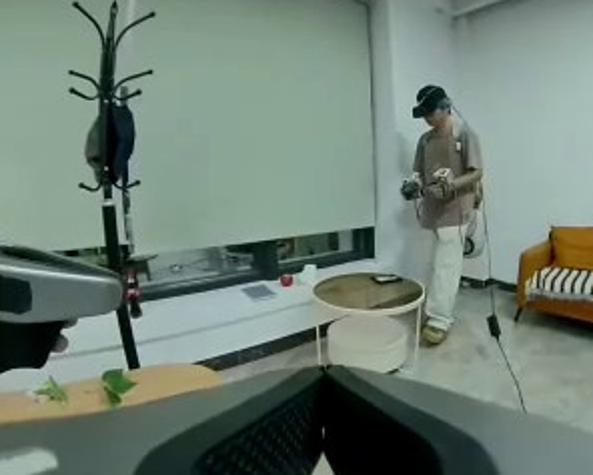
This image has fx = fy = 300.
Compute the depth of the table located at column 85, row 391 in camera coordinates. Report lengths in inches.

30.0 inches

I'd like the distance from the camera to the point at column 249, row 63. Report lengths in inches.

66.5 inches

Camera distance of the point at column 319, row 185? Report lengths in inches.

80.7 inches

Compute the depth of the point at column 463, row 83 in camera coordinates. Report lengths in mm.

2457 millimetres

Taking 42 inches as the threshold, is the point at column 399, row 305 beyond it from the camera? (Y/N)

Y

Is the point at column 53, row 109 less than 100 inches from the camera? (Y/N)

Y

